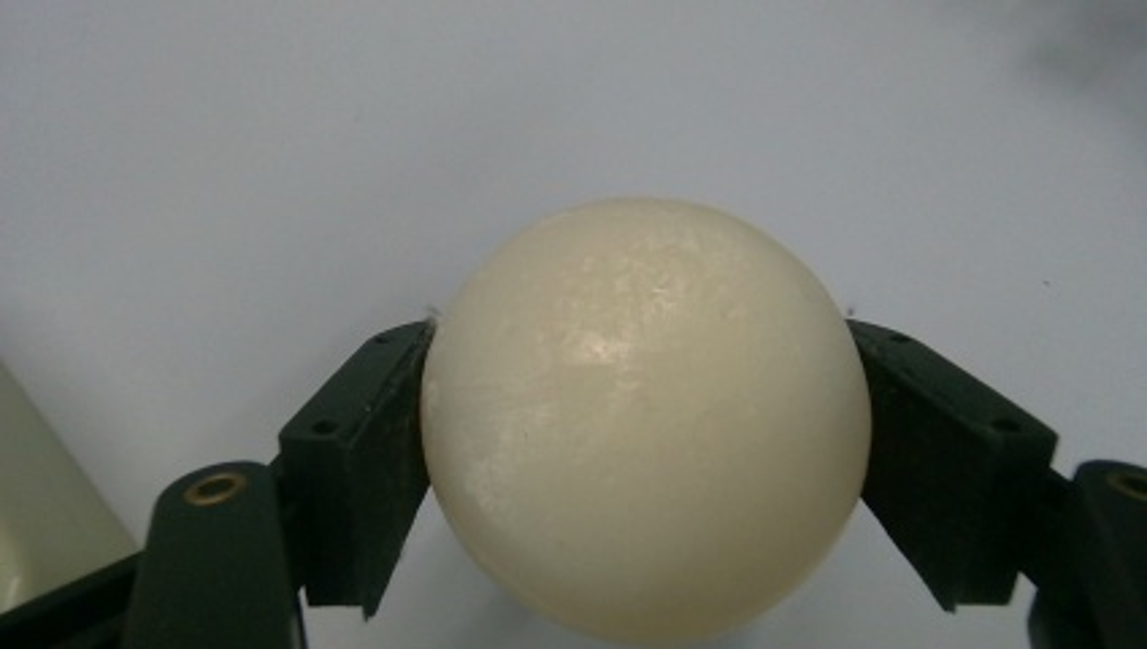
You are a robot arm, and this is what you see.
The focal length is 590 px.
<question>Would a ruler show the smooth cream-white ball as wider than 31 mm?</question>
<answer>yes</answer>
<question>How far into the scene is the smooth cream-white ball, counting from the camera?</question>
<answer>73 mm</answer>
